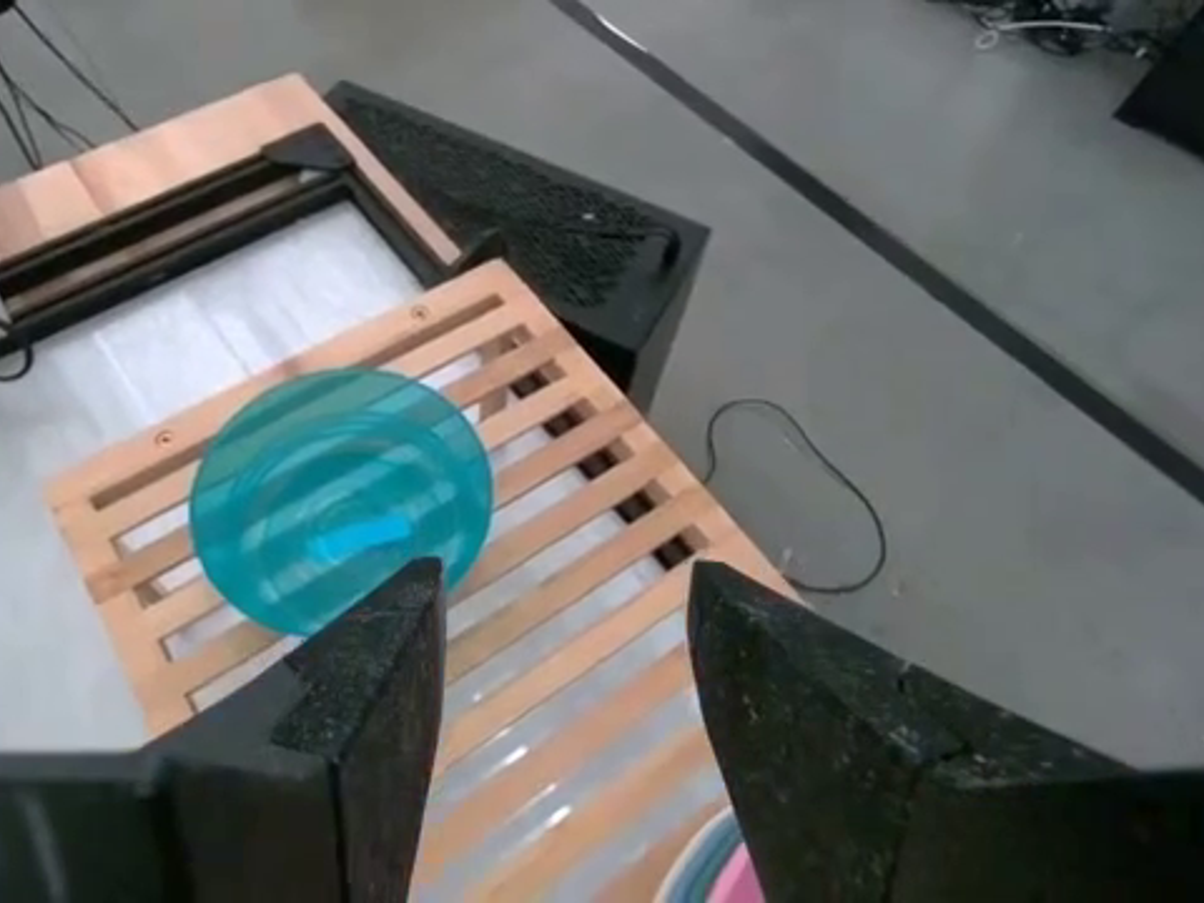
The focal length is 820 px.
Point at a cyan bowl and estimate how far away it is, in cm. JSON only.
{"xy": [339, 505], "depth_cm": 33.8}
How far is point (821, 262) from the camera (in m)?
1.890
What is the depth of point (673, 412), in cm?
167.0
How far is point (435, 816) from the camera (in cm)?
31.6
